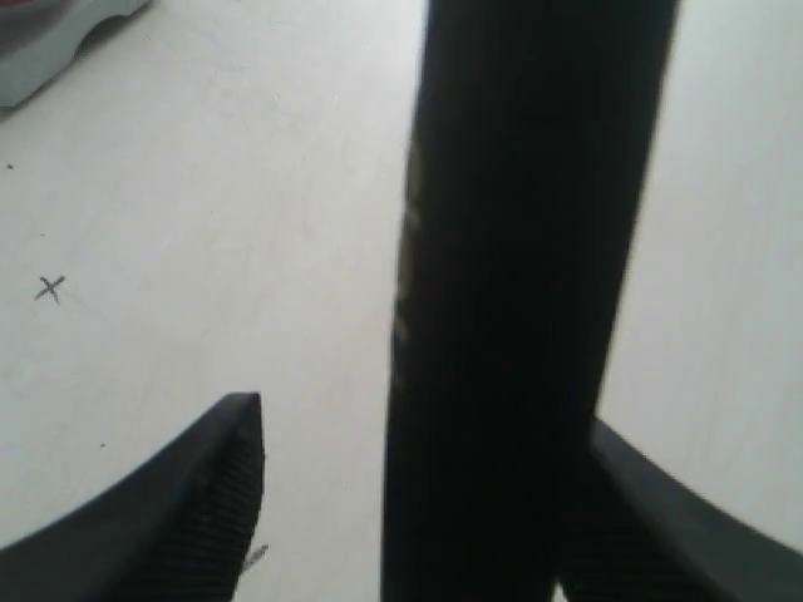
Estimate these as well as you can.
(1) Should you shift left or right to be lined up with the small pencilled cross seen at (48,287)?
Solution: Relative to my fingers, the small pencilled cross seen at (48,287) is on my left.
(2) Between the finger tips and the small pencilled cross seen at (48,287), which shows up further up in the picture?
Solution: In the picture, the small pencilled cross seen at (48,287) appears further up.
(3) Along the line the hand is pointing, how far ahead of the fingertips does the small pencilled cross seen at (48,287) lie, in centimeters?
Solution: The gripper's remaining advance to be level with the small pencilled cross seen at (48,287) is 7.9cm.
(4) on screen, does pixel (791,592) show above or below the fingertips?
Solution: Pixel (791,592) appears below the fingertips in the shot.
